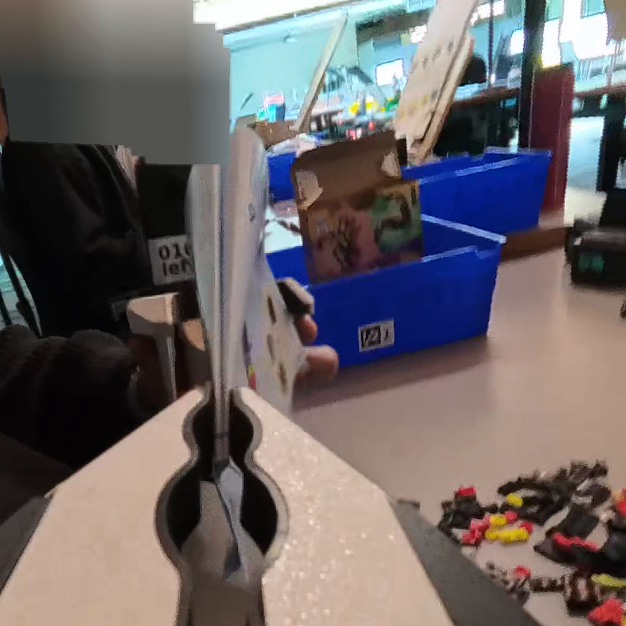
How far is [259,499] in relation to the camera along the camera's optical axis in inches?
3.79

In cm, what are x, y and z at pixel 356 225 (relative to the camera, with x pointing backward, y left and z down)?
(-74.8, -4.2, -9.0)

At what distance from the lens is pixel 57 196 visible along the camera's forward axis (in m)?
1.18

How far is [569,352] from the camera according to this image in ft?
2.09

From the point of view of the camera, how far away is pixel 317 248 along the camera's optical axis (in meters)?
0.74

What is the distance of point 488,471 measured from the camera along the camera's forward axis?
44.8cm

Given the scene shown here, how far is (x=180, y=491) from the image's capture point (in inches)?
3.67

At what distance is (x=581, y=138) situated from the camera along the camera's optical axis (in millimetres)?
5504

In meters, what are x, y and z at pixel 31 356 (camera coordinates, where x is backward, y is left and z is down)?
(-0.438, 0.228, 0.037)

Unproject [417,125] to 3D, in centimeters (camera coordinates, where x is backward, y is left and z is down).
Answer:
(-146.0, -20.8, -38.0)

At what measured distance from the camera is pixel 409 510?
0.294 ft

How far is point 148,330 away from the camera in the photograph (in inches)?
10.07
